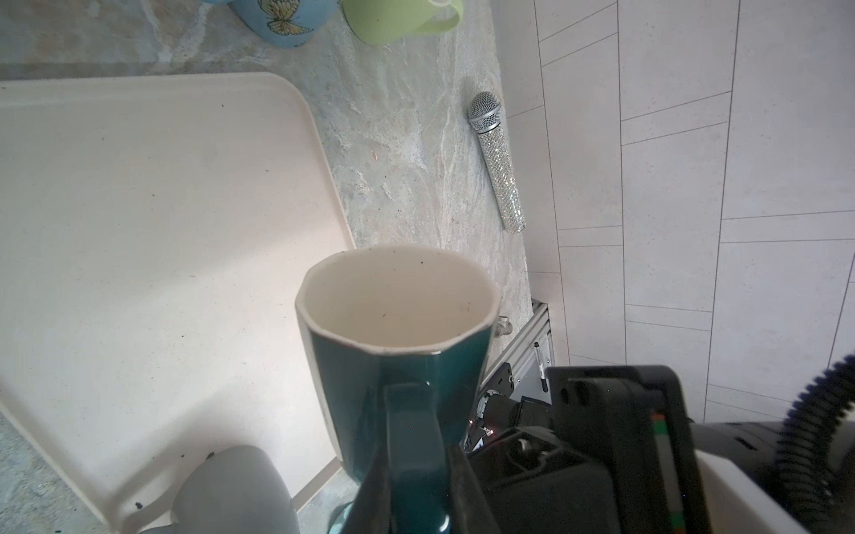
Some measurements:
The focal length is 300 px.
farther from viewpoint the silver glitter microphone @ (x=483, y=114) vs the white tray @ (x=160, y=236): The silver glitter microphone
